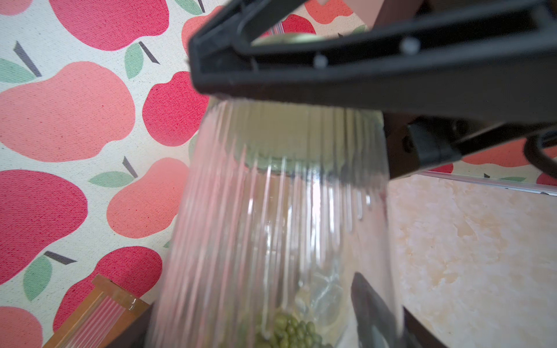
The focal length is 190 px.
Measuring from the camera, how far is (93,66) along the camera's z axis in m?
0.350

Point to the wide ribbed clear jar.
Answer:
(271, 225)

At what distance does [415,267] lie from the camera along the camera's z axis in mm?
401

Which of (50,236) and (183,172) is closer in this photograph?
(50,236)

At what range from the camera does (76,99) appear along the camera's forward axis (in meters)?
0.339

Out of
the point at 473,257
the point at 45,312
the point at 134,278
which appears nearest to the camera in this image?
the point at 45,312

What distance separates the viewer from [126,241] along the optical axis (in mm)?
408

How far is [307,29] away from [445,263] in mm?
634

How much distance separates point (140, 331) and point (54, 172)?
431 mm

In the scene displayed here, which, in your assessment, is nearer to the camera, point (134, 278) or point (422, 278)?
point (422, 278)

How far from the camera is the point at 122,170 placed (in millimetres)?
395

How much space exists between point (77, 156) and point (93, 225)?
12.3cm

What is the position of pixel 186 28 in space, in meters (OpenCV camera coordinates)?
(-0.205, -0.311, 0.453)

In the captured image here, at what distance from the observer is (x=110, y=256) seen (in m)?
0.390

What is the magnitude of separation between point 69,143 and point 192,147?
21.5 cm

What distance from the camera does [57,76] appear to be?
12.60 inches

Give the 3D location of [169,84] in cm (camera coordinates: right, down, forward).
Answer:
(-23.9, -18.3, 44.1)

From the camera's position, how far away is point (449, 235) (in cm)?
42.1
